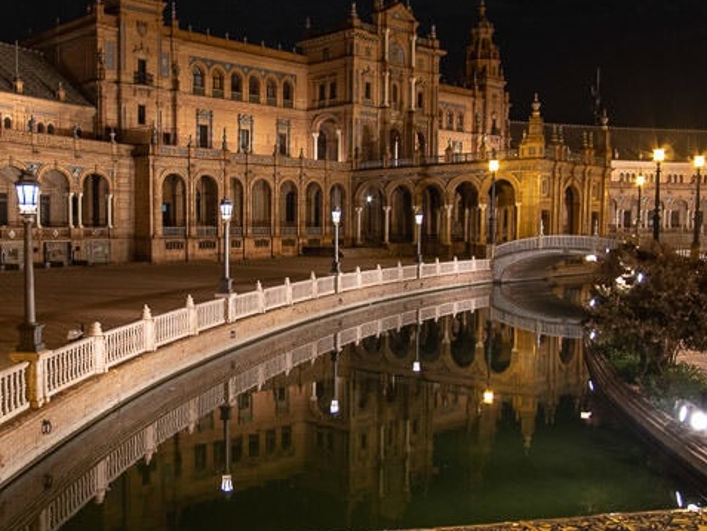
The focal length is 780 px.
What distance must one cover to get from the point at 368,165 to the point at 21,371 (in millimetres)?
47955

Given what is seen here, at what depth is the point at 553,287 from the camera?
47.4 m

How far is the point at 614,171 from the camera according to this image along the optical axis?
78620 mm

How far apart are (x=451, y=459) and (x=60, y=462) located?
6.66 metres

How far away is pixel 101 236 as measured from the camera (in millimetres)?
40901

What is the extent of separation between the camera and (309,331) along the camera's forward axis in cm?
2596

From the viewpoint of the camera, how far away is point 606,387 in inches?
740

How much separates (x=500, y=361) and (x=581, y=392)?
159 inches

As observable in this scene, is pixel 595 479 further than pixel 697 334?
No

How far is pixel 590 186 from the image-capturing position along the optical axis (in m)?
58.3

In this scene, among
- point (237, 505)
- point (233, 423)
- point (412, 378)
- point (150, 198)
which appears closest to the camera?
point (237, 505)

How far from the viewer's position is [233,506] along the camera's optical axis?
11.1 m

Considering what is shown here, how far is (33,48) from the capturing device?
50.9 m

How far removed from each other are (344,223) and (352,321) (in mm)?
29914

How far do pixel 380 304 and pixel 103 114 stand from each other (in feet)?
78.2

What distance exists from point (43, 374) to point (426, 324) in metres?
19.9

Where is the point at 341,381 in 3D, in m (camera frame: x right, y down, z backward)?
(-0.35, 2.87, -19.33)

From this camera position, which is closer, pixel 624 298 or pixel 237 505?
pixel 237 505

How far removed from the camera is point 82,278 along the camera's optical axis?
3224 cm

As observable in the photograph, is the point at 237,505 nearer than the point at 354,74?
Yes

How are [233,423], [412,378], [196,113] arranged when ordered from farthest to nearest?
1. [196,113]
2. [412,378]
3. [233,423]

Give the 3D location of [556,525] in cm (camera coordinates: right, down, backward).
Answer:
(56, 74, -233)

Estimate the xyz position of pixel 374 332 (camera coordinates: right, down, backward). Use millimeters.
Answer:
(600, 2313, -27009)
